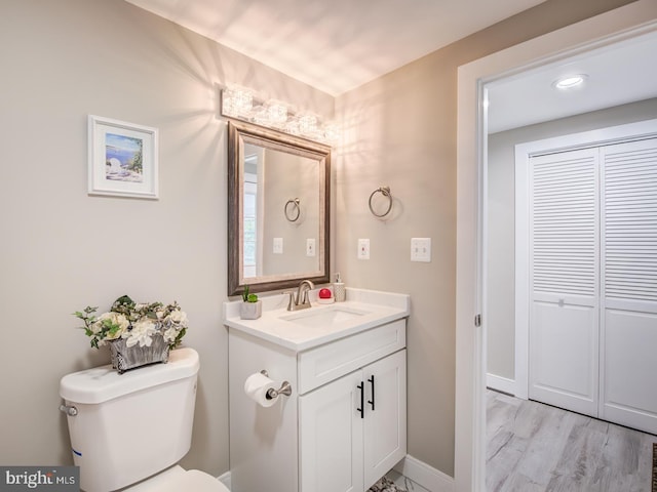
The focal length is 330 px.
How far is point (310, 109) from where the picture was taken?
6.85 ft

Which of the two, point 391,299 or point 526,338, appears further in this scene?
point 526,338

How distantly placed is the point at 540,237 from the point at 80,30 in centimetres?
316

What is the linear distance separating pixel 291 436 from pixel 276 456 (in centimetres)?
17

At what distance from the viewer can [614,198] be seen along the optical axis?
2369 millimetres

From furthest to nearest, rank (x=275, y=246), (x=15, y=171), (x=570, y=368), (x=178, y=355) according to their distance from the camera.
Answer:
1. (x=570, y=368)
2. (x=275, y=246)
3. (x=178, y=355)
4. (x=15, y=171)

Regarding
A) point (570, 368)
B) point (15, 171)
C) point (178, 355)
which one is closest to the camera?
point (15, 171)

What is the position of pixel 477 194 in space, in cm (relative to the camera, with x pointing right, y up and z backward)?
(72, 25, -158)

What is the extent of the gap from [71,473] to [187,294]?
73cm

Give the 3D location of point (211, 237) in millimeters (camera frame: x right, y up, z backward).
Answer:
(-576, 43, -1615)

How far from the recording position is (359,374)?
1551 millimetres

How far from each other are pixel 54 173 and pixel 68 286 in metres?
0.42

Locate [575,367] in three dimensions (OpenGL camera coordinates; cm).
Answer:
(189, -93, -251)

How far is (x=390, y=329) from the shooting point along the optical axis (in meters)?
1.75

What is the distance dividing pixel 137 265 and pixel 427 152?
1523 millimetres

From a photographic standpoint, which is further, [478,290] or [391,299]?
[391,299]

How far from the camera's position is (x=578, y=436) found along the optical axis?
2.21 metres

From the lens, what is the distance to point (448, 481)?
167cm

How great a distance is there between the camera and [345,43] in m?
1.66

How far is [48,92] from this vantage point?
3.89 ft

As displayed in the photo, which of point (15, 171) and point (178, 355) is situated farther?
point (178, 355)

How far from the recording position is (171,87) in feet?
4.86

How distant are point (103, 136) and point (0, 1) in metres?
0.49
